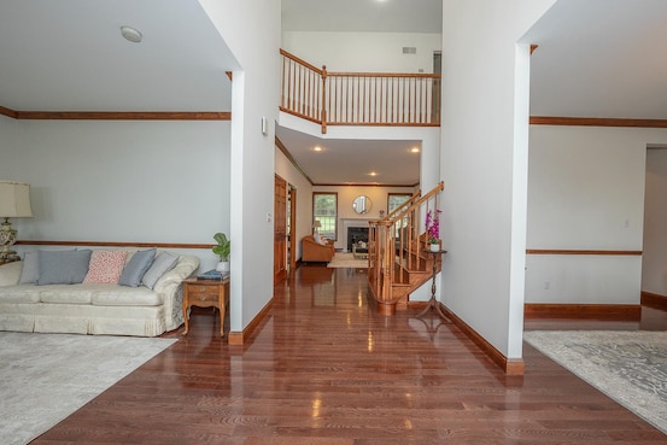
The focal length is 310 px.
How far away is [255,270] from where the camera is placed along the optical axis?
142 inches

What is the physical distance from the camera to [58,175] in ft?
15.1

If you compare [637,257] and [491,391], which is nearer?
[491,391]

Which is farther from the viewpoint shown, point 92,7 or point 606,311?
point 606,311

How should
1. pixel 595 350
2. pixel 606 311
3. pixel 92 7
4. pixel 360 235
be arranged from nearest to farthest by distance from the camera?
pixel 92 7
pixel 595 350
pixel 606 311
pixel 360 235

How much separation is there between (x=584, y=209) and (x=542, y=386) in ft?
10.6

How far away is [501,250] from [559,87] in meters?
2.15

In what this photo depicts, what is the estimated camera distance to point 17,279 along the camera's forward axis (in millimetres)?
3652

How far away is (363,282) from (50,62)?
17.8 ft

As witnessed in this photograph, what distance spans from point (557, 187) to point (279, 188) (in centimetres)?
472

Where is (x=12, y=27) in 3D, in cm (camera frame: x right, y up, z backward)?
(-264, 161, -260)

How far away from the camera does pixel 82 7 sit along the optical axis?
2335 millimetres

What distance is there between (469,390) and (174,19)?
3558 millimetres

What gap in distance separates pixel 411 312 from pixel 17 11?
487 centimetres

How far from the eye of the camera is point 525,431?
178cm

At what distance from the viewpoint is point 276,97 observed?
4492mm

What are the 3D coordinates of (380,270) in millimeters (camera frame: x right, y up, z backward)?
(669, -690, -4319)

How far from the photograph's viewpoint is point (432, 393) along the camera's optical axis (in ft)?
7.12

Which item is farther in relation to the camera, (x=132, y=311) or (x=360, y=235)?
(x=360, y=235)

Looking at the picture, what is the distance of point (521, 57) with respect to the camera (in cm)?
252

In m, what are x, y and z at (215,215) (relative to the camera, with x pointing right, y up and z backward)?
(-1.74, 0.10, -4.54)

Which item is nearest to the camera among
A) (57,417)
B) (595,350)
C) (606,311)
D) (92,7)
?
(57,417)

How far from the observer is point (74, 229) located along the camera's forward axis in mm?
4592
